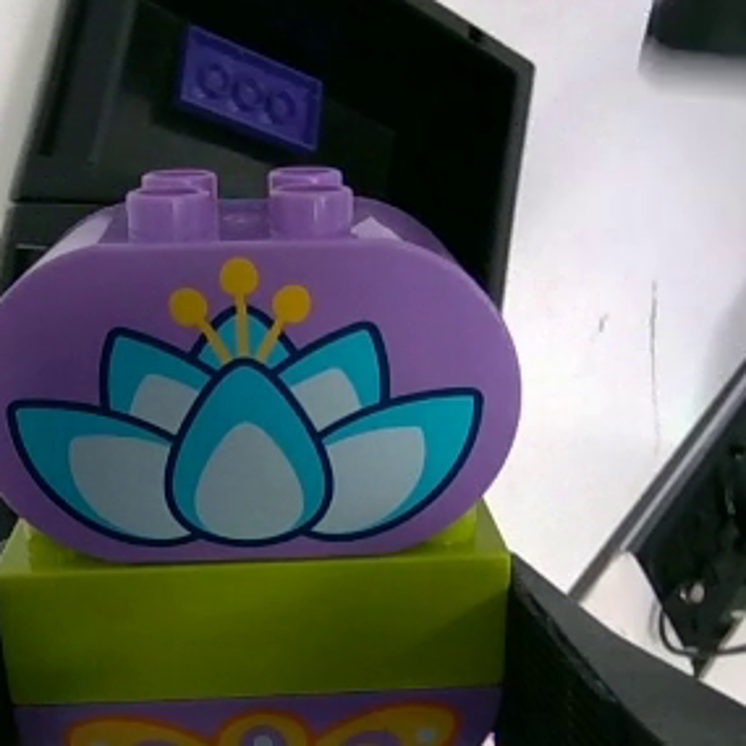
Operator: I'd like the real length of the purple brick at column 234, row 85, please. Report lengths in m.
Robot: It's about 0.063 meters long.
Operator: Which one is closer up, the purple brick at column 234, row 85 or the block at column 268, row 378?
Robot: The closer one is the block.
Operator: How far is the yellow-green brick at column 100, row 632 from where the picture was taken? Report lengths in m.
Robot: 0.126 meters from the camera.
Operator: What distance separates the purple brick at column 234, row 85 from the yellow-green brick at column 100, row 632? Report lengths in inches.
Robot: Close to 13.1 inches.
